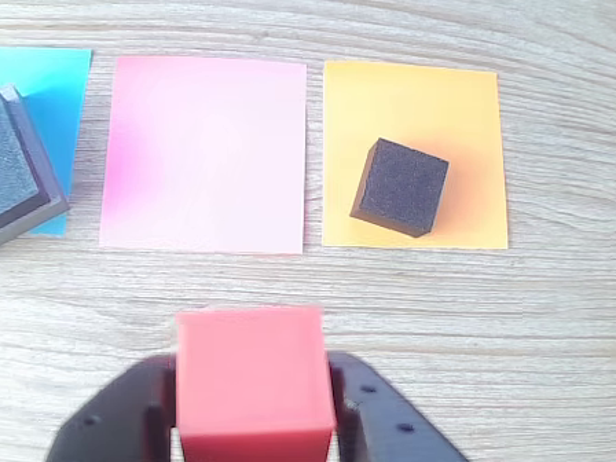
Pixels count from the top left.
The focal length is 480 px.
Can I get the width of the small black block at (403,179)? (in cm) 5.3
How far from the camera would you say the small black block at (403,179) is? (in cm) 32.3
